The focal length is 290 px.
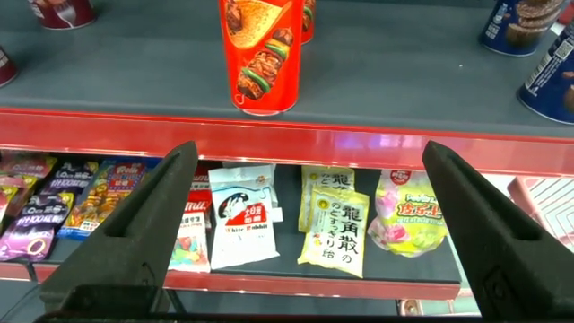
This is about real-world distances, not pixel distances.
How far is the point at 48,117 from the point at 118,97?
0.204ft

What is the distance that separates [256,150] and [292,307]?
78.9 centimetres

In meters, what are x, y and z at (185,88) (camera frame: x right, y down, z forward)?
(-0.101, -0.076, 0.300)

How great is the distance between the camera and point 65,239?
0.630m

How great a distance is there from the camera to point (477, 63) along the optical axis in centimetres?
36.1

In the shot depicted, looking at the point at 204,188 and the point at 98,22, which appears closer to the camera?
the point at 98,22

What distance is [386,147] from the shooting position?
278mm

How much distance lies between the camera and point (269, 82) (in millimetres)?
242

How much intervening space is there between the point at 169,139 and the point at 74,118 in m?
0.089

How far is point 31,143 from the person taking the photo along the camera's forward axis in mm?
281

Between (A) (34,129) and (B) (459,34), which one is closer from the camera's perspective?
(A) (34,129)

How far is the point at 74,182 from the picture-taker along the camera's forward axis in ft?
2.327

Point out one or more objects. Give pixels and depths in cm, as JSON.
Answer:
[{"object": "red can", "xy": [260, 54], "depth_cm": 22.4}]

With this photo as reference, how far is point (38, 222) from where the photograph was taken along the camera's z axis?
64.3 cm

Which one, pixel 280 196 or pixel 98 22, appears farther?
pixel 280 196

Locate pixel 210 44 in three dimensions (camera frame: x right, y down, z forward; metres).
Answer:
(-0.094, -0.148, 0.369)

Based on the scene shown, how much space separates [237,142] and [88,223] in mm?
532

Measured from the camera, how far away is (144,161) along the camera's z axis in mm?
734
